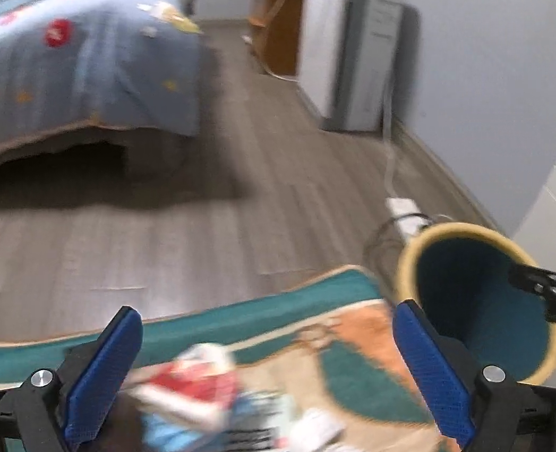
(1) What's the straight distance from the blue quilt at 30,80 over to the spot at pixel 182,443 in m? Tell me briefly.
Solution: 0.832 m
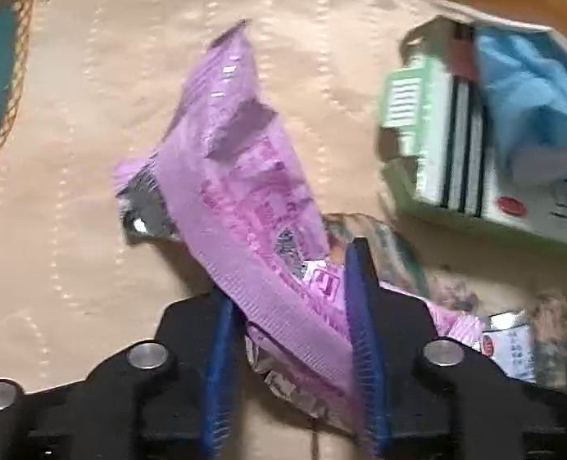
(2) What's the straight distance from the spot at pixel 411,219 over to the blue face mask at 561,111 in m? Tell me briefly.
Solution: 0.056 m
